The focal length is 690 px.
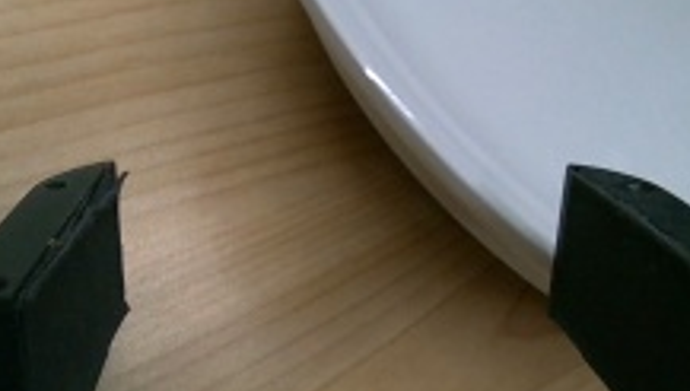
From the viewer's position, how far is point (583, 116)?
18.0cm

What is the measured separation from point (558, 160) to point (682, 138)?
4.8cm

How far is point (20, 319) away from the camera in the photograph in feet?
0.200

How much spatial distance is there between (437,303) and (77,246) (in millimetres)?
85

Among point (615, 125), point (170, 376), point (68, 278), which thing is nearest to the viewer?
point (68, 278)

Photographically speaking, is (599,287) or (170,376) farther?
(170,376)

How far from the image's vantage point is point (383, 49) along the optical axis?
0.125 meters

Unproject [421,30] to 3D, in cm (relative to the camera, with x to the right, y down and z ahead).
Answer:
(1.8, -4.0, 16.8)

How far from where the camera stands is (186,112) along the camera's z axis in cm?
13.9

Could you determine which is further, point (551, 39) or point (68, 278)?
point (551, 39)

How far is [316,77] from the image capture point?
16.0 cm

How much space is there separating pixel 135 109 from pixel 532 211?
77mm

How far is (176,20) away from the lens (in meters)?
0.151

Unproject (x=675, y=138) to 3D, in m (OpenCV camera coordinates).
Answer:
(0.087, -0.015, 0.191)

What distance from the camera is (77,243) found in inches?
2.93

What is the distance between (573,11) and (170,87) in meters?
0.121

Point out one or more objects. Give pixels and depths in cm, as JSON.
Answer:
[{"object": "white plates", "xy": [624, 42], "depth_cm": 20.4}]

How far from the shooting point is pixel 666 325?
7.6cm
